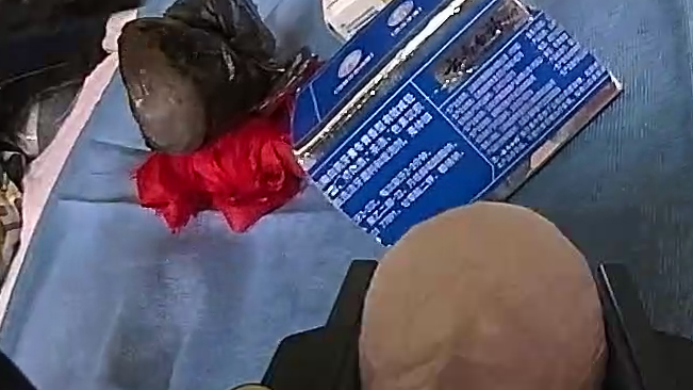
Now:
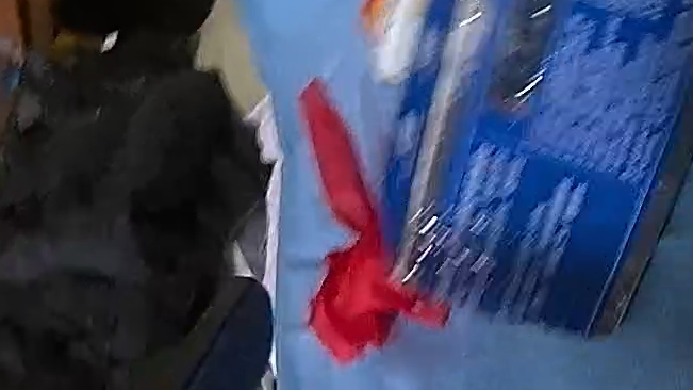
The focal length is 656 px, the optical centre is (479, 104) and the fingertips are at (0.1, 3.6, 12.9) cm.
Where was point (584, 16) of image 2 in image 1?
[520, 48]
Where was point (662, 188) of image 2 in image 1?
[507, 180]
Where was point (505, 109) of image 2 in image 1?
[438, 78]
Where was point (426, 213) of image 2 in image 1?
[342, 121]
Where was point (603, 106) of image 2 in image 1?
[501, 108]
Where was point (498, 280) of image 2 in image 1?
[367, 192]
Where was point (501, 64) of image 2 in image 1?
[454, 50]
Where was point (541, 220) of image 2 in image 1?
[421, 163]
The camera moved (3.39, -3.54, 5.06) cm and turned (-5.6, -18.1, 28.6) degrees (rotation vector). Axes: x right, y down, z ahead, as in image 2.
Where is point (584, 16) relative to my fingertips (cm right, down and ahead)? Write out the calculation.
Match in image 1: (520, 48)
Lens distortion: small
Corrected for the turn = (520, 48) rotated by (5.6, 18.1, -28.6) degrees = (680, -88)
Parallax in y = -88 - 16 = -104 px
Pixels from centre = -88 - 104 = -192 px
Depth = (focal length · move down - pixels from centre · move ahead) / parallax = (656 · (-3.54) - (-192) · 5.06) / (-104) = (-2322.24 - (-971.52)) / (-104) = -1350.72 / (-104) = 13.0 cm
Right of the camera = (x - centre x) · depth / focal length = (584 - 479) · 13.0 / 656 = 2.1 cm
Down from the camera = (y - centre y) · depth / focal length = (16 - 104) · 13.0 / 656 = -1.7 cm
From the fingertips = (right, down, depth) - fingertips = (2.1, -1.7, 13.0) - (0.1, 3.6, 12.9) = (2.0, -5.3, 0.1) cm
Between the fingers? no
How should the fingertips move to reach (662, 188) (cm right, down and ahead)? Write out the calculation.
Match in image 1: (507, 180)
Lens distortion: small
Corrected for the turn = (507, 180) rotated by (5.6, 18.1, -28.6) degrees = (735, 43)
Parallax in y = 43 - 188 = -145 px
Pixels from centre = 43 - 104 = -61 px
Depth = (focal length · move down - pixels from centre · move ahead) / parallax = (656 · (-3.54) - (-61) · 5.06) / (-145) = (-2322.24 - (-308.66)) / (-145) = -2013.58 / (-145) = 13.9 cm
Right of the camera = (x - centre x) · depth / focal length = (662 - 479) · 13.9 / 656 = 3.9 cm
Down from the camera = (y - centre y) · depth / focal length = (188 - 104) · 13.9 / 656 = 1.8 cm
From the fingertips = (right, down, depth) - fingertips = (3.9, 1.8, 13.9) - (0.1, 3.6, 12.9) = (3.8, -1.8, 1.0) cm
Between the fingers? maybe
